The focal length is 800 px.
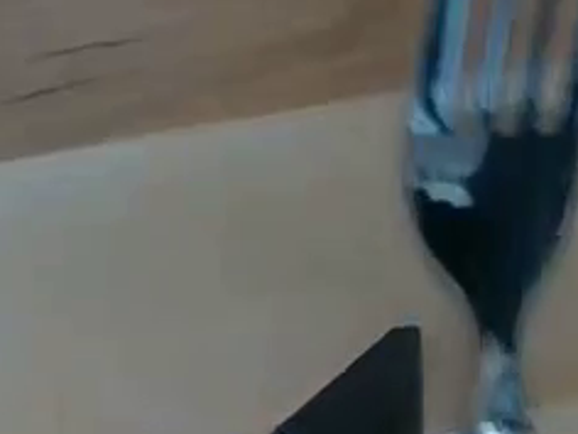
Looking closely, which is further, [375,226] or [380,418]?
[375,226]

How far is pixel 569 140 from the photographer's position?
0.096 meters

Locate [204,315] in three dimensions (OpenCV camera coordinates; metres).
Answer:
(-0.010, 0.013, 0.108)

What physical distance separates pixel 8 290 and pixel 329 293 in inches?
1.52

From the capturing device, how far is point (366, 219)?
0.333ft

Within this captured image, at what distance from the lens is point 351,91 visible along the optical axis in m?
0.095

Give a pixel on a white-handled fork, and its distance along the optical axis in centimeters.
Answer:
[500,275], 10.0 centimeters

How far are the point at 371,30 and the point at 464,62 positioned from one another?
0.038 ft

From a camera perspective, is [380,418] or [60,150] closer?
[380,418]

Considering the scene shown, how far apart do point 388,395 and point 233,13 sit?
1.77 inches

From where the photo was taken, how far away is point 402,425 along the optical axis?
0.081 m

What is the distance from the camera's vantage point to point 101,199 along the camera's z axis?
0.333 ft

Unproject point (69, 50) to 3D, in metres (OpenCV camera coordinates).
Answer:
(-0.023, -0.018, 0.094)

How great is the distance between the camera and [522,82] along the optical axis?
92 mm

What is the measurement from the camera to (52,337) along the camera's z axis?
10.9cm

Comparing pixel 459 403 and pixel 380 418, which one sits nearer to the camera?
pixel 380 418

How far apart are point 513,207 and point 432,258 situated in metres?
0.013

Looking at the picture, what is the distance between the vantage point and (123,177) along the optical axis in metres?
0.100
